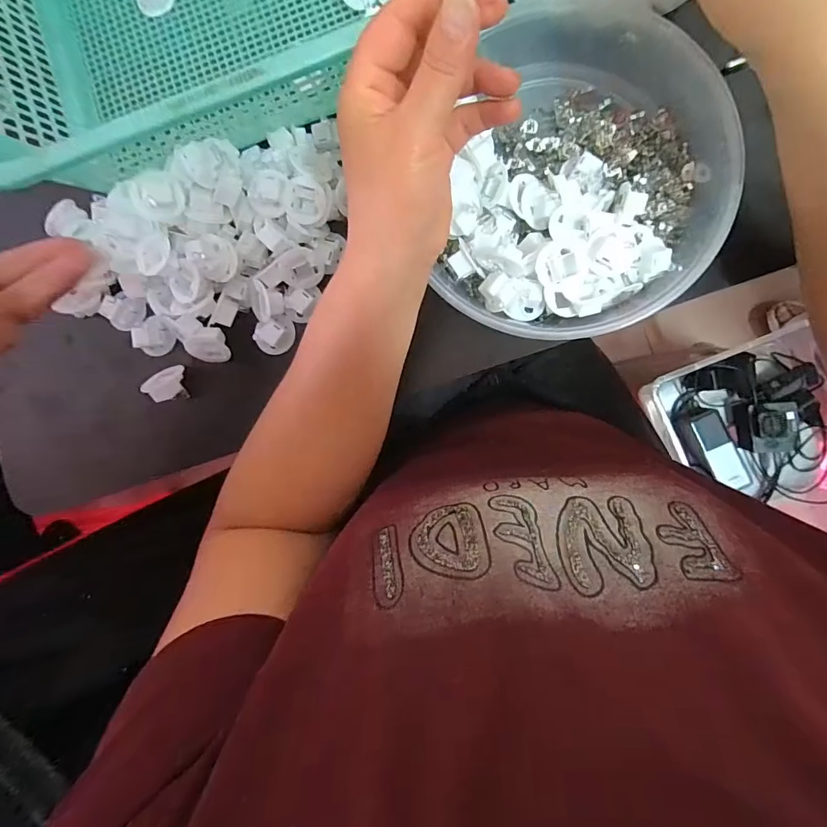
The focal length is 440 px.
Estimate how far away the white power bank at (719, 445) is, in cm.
68.7
